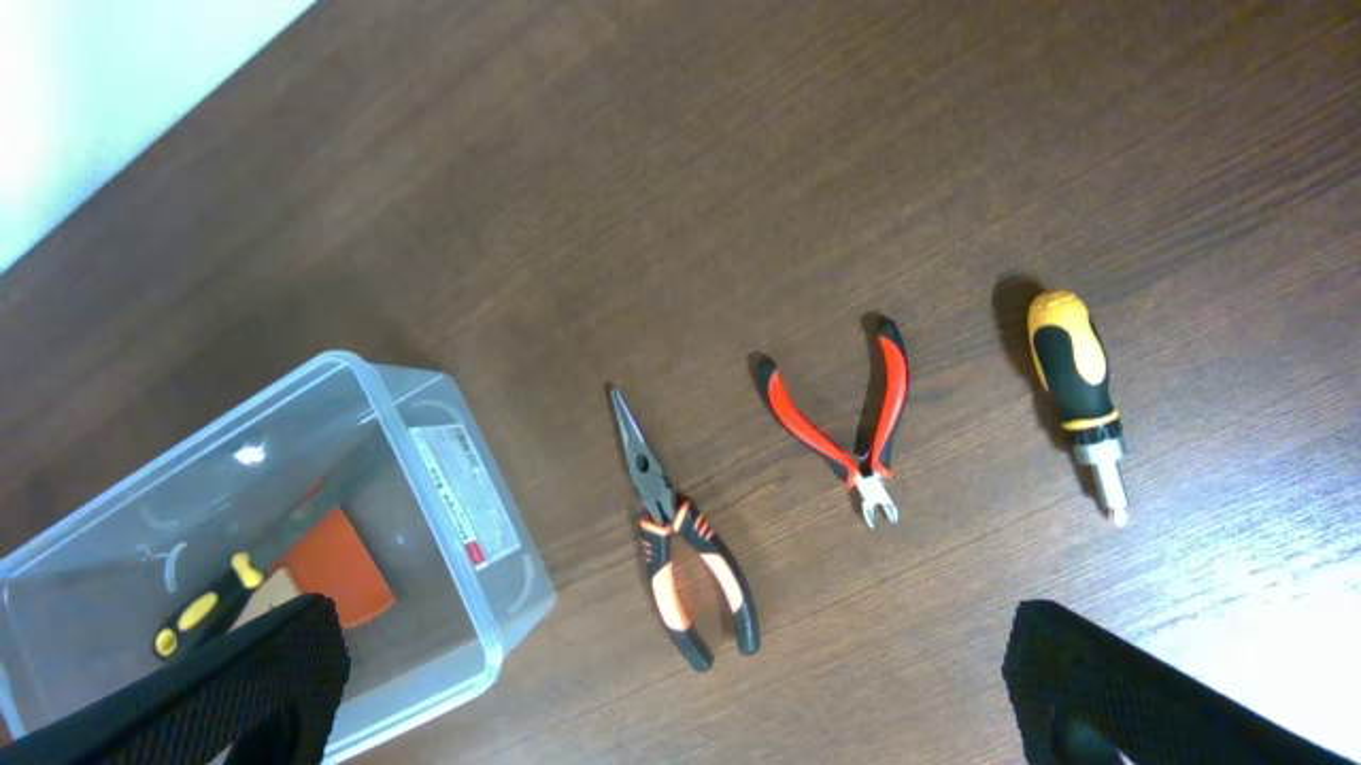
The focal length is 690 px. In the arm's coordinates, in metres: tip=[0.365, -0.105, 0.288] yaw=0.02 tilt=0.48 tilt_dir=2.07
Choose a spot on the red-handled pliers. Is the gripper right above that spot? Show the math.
Red-handled pliers: pixel (862, 468)
Spot straight below the gripper: (802, 443)
Gap right in the picture ~ 0.031 m
Gap up in the picture ~ -0.013 m
Picture right, in the arm's axes = (cos(yaw), sin(yaw)) = (cos(0.02), sin(0.02)) = (1.000, 0.020)
Picture up, in the arm's axes = (-sin(yaw), cos(yaw)) = (-0.020, 1.000)
Move = gap right * picture right + gap up * picture up = 0.031 * (1.000, 0.020) + (-0.013) * (-0.020, 1.000) = (0.031, -0.012) m
New position = tip + move = (0.365, -0.105) + (0.031, -0.012) = (0.396, -0.117) m
Length of the move = sqrt(0.031**2 + (-0.012)**2) = 0.033 m
Lined up (within 0.02 m)? 0.033 >= 0.02, so no
